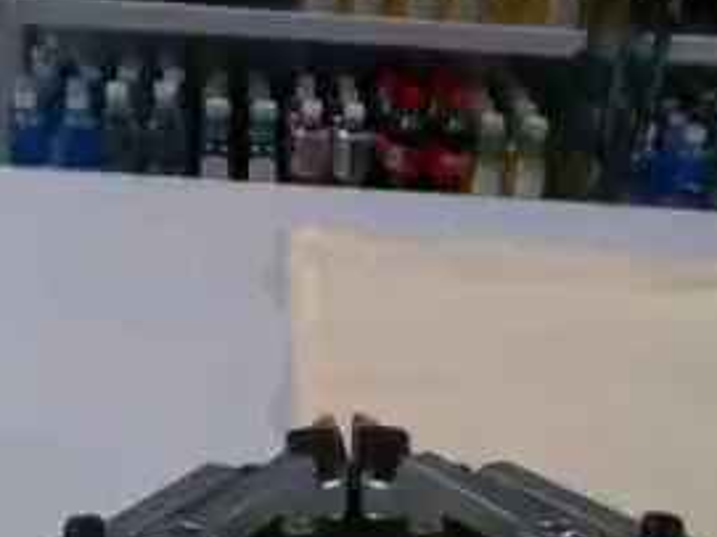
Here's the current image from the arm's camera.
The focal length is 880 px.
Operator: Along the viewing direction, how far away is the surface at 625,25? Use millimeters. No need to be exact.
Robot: 1231 millimeters.
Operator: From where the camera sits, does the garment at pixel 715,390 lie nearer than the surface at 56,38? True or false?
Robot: True.
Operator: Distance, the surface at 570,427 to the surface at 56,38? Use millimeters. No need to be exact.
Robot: 1322 millimeters.
